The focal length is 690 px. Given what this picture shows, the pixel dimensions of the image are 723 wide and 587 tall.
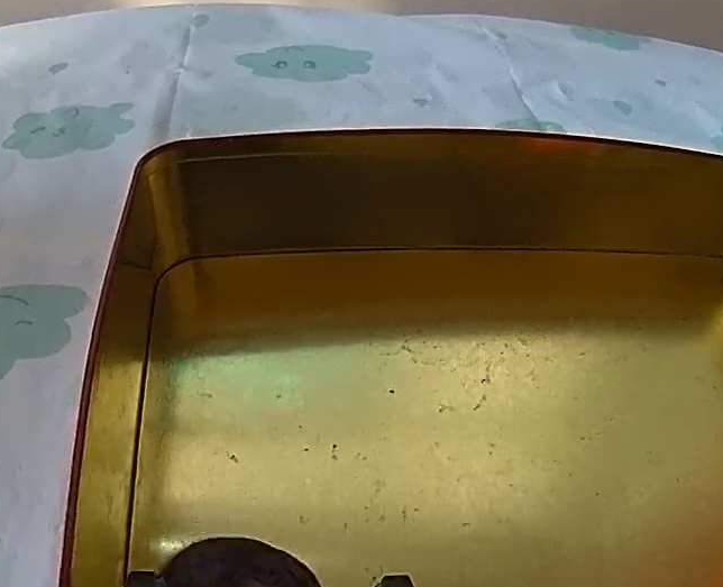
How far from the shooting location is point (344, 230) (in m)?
0.230

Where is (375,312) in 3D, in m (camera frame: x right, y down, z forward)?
(0.004, 0.006, 0.221)

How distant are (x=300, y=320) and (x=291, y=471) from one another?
5.5 cm

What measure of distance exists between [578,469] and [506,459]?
0.021 meters

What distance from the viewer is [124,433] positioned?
0.539ft

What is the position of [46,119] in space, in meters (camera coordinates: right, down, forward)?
(-0.148, -0.090, 0.304)

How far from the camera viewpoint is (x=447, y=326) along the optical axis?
219mm

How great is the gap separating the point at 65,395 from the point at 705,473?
19.5cm

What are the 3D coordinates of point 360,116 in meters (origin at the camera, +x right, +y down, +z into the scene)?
(0.001, -0.081, 0.310)

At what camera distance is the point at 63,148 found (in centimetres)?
28.5

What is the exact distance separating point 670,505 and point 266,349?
12.9cm

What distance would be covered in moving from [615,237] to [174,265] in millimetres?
158

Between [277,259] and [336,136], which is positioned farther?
[277,259]

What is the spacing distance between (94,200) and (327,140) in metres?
0.108

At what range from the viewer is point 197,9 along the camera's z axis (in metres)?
0.385

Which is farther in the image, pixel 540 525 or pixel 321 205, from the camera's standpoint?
pixel 321 205

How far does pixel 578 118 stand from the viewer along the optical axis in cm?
32.4

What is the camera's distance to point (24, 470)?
17.2 cm

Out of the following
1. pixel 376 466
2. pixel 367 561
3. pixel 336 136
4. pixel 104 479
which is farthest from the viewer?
pixel 336 136

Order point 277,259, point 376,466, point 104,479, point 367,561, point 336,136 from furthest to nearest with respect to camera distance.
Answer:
point 277,259, point 336,136, point 376,466, point 367,561, point 104,479

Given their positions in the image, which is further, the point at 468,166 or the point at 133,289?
the point at 468,166

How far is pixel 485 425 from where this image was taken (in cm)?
19.3

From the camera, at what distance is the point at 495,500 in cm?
17.6
